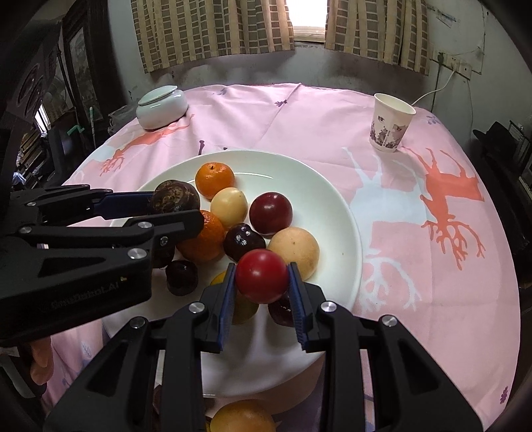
Please work out how wide the red fruit seen at (261, 276) is. [cm] Reply in plain English.
From the image, the width of the red fruit seen at (261, 276) is estimated at 2.8 cm.
How far does the red fruit seen at (261, 276) sit from the yellow round fruit seen at (229, 203)? [cm] Reply in plain English.
Taking depth into account, the yellow round fruit seen at (229, 203) and the red fruit seen at (261, 276) are 10.1 cm apart.
camera to the white plate distance pls
[cm] Reply in plain English.
In this image, the depth of the white plate is roughly 12.5 cm.
Estimate the distance from the camera to the yellow round fruit seen at (229, 203). [cm] Reply in plain English.
From the lens, the yellow round fruit seen at (229, 203) is about 18.5 cm away.
Which one is closer to the lens, the tan fruit seen at (292, 243) or the red fruit seen at (261, 276), in this image? Reply in plain English.
Of the two, the tan fruit seen at (292, 243) and the red fruit seen at (261, 276), the one nearest the camera is the red fruit.
